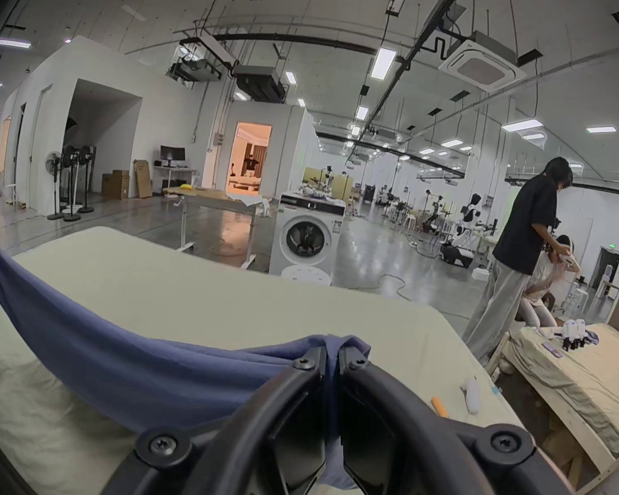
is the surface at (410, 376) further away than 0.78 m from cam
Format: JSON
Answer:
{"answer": false}
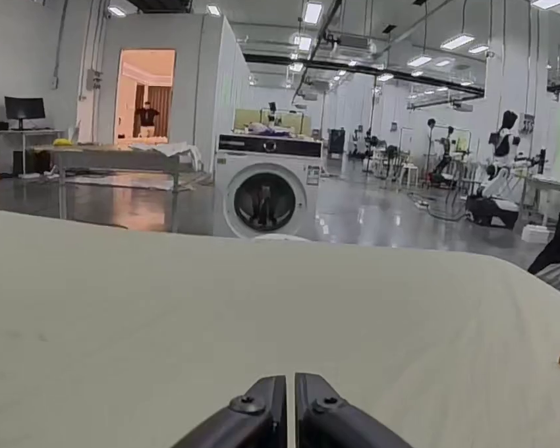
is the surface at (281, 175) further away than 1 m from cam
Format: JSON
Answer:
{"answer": true}
